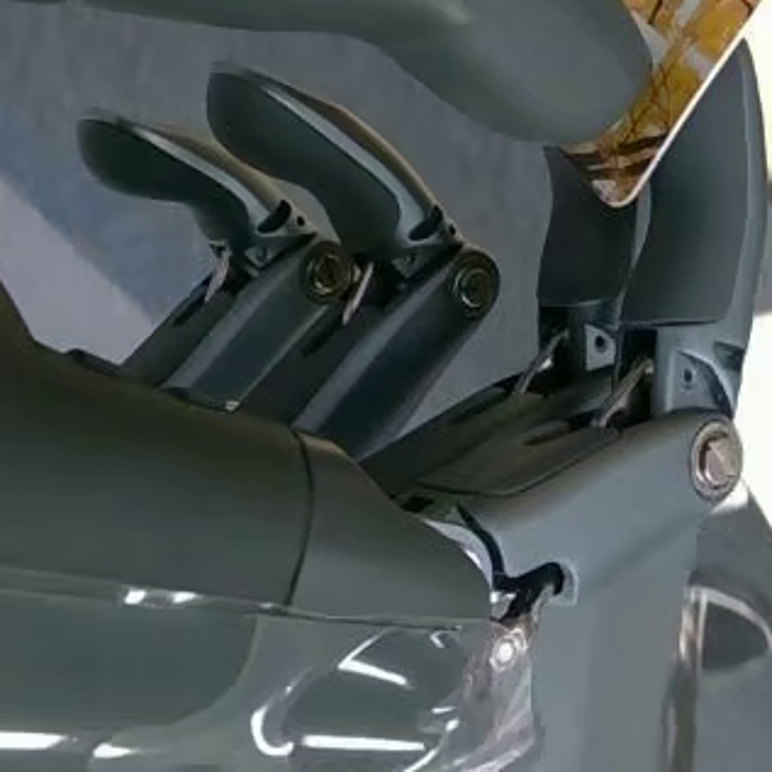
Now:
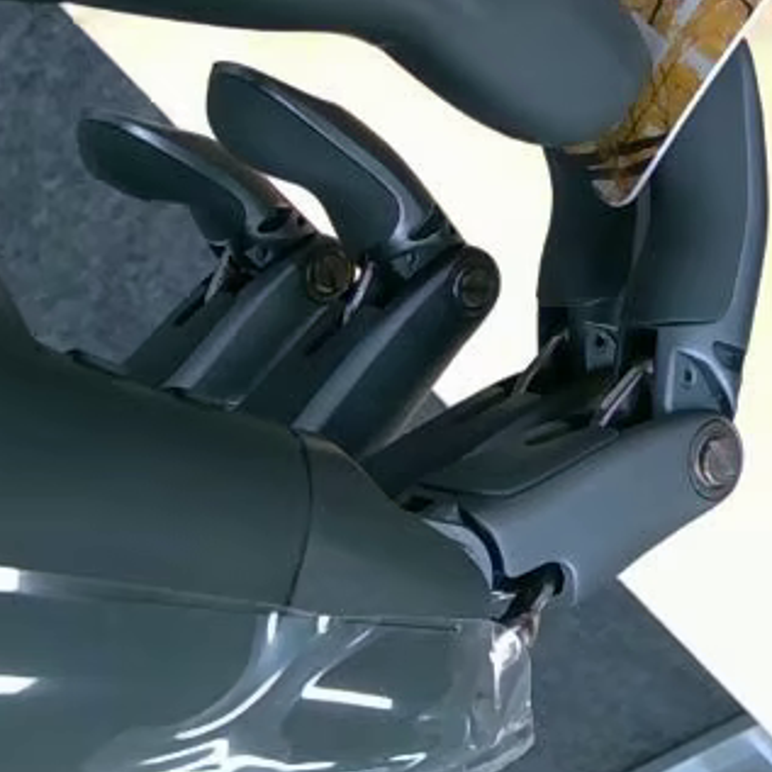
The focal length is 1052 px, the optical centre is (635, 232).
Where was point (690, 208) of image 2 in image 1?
moved
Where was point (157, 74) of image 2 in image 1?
out of view
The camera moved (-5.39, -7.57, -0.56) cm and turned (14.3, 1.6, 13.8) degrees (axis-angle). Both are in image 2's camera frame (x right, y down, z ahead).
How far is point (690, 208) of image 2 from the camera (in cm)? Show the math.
In image 1: it moved, so can't triangulate
Estimated depth ~ 13.3 cm
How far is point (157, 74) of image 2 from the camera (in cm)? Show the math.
In image 1: out of view, so can't triangulate
Estimated depth ~ 27.7 cm
